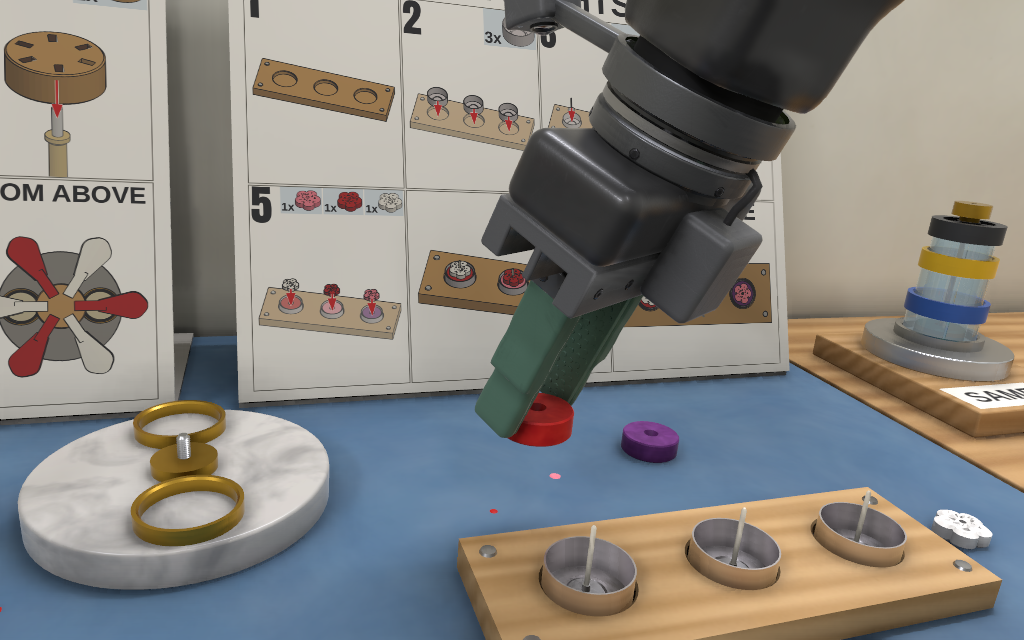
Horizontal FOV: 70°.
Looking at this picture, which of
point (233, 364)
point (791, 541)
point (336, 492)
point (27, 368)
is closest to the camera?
point (791, 541)

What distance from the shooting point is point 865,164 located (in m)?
0.742

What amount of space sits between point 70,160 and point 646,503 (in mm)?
385

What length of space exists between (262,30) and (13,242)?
196 mm

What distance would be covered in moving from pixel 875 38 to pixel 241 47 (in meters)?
0.580

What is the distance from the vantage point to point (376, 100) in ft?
1.609

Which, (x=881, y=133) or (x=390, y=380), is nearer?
(x=390, y=380)

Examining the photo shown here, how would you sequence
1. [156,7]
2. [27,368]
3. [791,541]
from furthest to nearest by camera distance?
[156,7] > [27,368] > [791,541]

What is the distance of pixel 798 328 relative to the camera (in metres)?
0.727

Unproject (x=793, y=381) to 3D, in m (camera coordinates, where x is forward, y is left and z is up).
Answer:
(0.584, -0.226, -0.049)

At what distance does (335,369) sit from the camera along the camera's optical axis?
47.6 cm

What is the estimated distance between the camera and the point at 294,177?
47.2 centimetres

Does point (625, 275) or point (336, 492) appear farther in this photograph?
point (336, 492)

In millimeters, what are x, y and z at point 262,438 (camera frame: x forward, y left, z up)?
(389, 133, -63)

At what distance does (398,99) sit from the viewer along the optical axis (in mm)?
495

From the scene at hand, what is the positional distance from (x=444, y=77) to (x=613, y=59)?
0.932 ft

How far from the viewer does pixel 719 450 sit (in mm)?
458

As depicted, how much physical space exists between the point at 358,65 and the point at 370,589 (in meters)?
0.338

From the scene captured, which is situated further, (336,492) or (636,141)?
(336,492)

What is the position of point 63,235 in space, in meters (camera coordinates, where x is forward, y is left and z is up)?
(0.425, 0.262, 0.049)

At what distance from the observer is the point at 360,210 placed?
48.5 centimetres

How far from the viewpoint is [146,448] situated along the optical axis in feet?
1.211

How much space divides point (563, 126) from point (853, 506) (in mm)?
320
